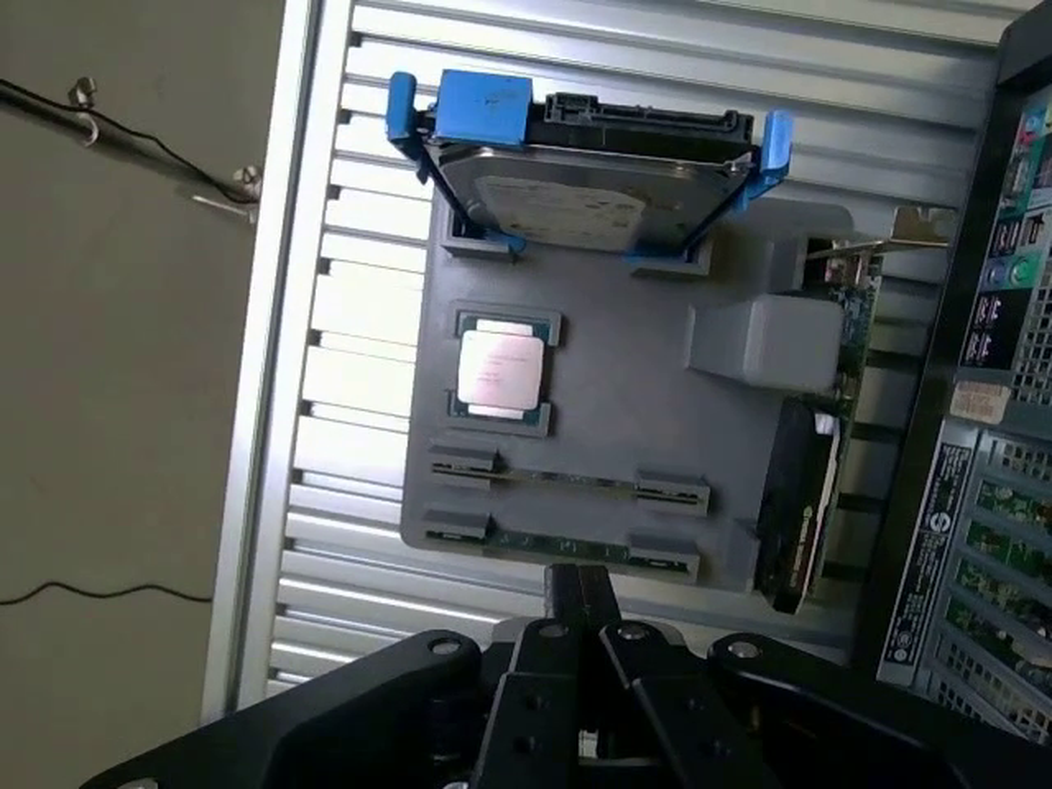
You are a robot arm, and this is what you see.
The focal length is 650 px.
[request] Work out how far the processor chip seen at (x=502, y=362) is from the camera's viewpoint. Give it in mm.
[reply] Estimated at 330mm.
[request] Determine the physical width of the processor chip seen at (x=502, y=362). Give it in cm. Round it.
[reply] My estimate is 4cm.
